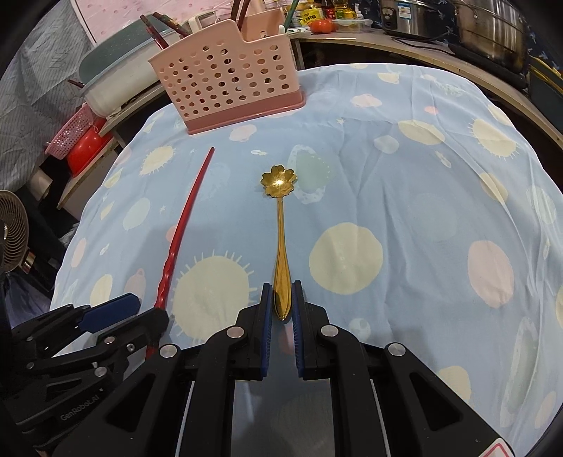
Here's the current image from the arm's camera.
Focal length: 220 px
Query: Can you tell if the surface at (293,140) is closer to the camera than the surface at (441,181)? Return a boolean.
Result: False
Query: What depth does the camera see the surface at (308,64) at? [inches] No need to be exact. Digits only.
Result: 30
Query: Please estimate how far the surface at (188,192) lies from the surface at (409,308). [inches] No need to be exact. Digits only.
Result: 9
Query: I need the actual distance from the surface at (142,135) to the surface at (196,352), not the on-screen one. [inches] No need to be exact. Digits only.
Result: 18
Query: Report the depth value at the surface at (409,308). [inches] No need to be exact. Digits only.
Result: 4
